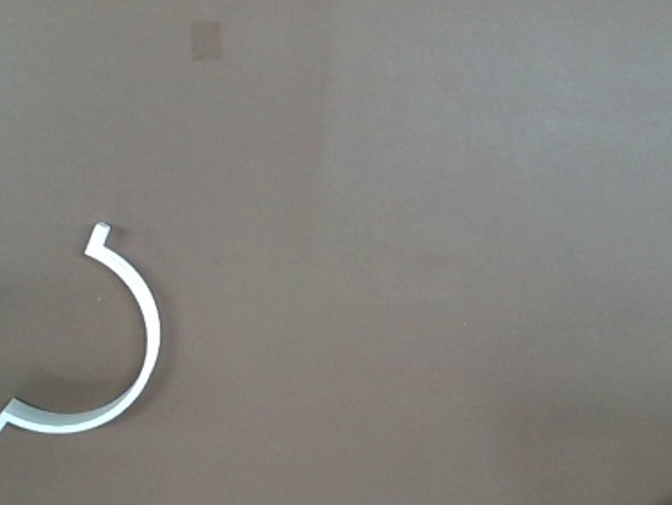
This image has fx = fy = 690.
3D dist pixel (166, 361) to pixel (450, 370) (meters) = 0.243
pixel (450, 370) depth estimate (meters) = 0.599
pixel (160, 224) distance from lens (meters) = 0.550
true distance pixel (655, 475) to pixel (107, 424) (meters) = 0.492
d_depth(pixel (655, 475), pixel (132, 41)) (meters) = 0.107
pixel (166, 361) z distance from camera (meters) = 0.565
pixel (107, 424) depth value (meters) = 0.564
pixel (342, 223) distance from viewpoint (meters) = 0.570
